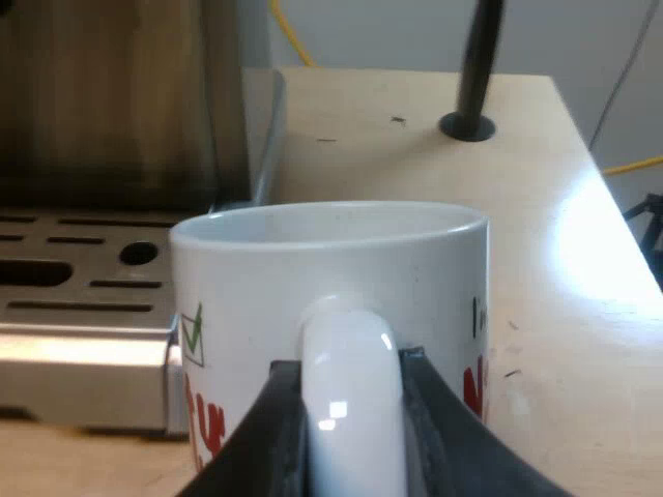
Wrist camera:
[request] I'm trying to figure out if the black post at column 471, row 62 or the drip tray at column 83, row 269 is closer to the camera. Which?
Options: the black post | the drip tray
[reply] the drip tray
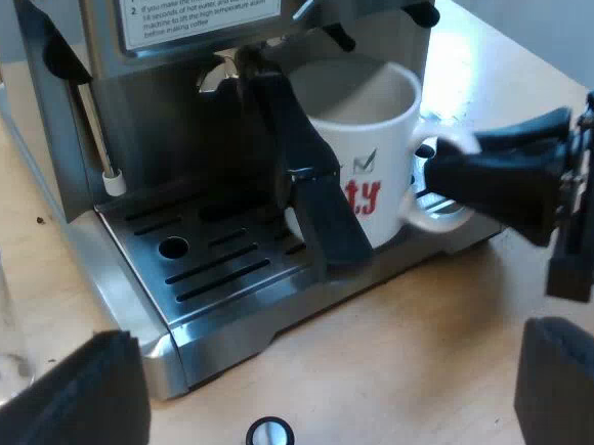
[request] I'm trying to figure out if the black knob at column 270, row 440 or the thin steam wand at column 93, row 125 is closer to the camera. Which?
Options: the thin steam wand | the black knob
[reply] the black knob
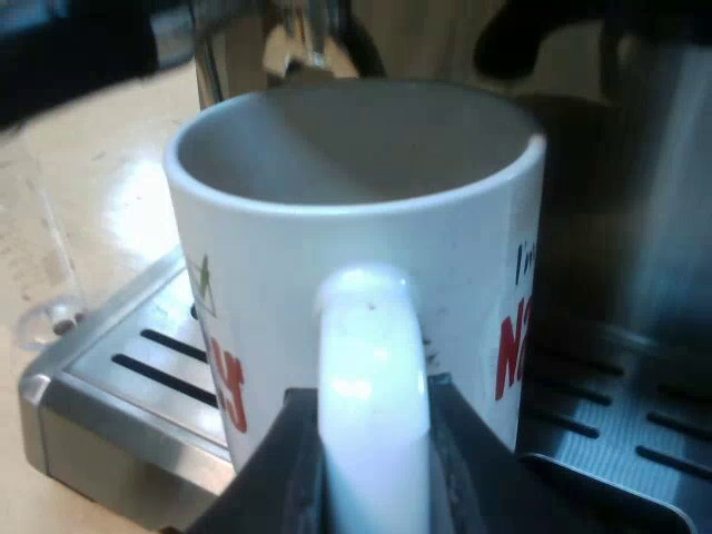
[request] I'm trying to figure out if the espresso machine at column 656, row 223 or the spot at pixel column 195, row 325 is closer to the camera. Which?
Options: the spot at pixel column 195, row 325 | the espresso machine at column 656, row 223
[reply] the espresso machine at column 656, row 223
